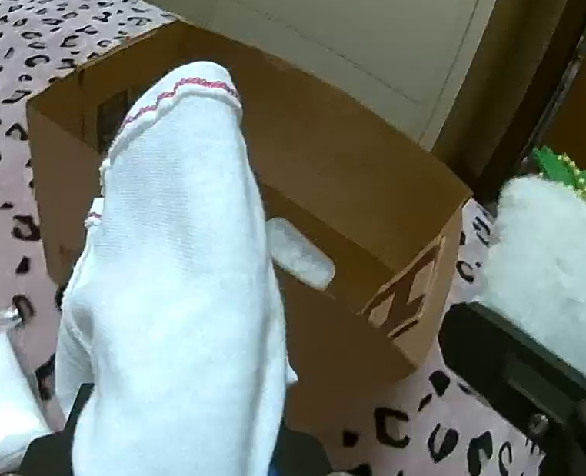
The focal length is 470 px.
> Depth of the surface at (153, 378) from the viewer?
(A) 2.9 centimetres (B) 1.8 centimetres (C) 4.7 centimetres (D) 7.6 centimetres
D
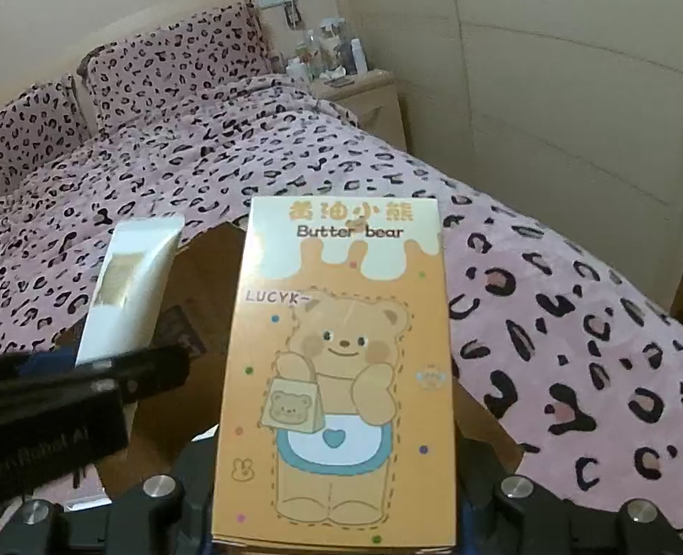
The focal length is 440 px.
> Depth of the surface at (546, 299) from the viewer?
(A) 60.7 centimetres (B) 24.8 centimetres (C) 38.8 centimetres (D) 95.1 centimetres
C
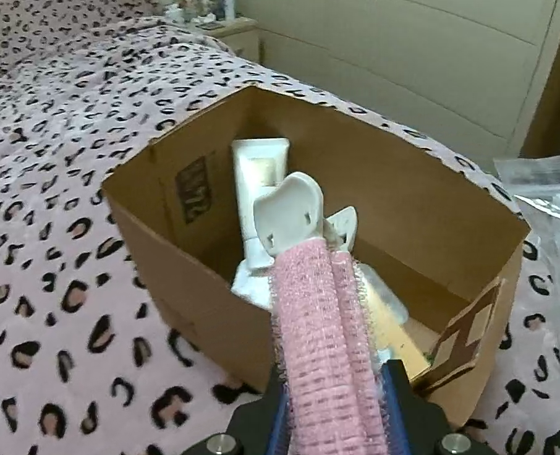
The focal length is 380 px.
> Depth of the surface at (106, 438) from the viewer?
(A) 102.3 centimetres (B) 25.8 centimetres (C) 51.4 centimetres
B
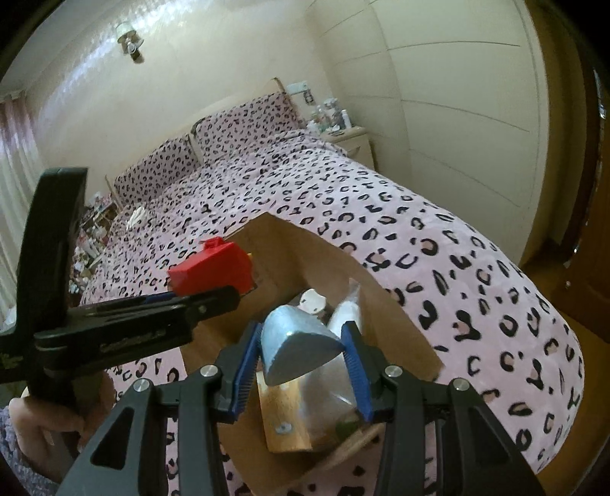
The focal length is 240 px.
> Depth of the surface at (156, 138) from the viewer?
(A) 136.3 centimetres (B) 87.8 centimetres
A
